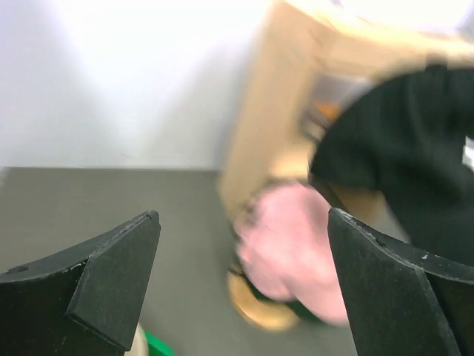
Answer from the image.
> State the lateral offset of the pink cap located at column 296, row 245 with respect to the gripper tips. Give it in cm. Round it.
For the pink cap located at column 296, row 245: 8 centimetres right.
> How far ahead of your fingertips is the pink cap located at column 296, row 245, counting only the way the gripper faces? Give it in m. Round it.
Roughly 0.11 metres ahead of the tips.
